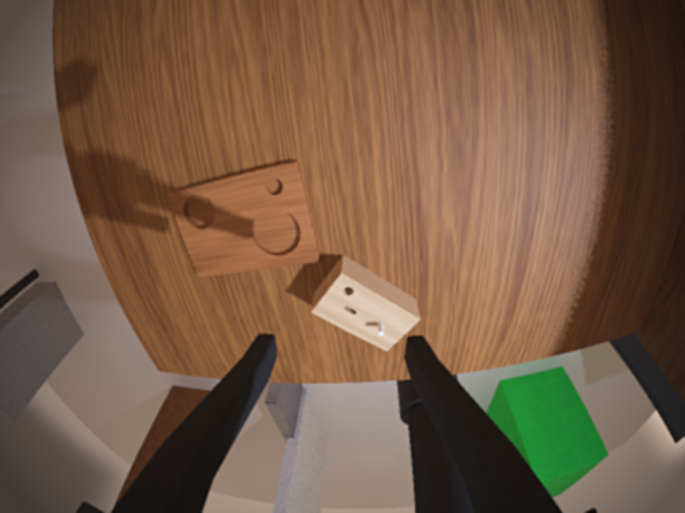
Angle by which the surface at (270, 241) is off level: 1 degree
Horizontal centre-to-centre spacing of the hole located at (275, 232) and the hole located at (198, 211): 7.4 cm
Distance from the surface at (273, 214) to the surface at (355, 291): 9.5 cm
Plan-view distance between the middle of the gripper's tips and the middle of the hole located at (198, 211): 13.6 cm
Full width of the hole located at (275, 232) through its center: 4.4 cm
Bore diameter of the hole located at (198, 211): 3.3 cm
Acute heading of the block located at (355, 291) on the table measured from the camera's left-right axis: 33 degrees
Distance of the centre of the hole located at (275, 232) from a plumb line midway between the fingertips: 6.3 cm
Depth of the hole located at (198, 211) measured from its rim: 0.8 cm
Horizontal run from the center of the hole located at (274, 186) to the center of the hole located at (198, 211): 7.6 cm
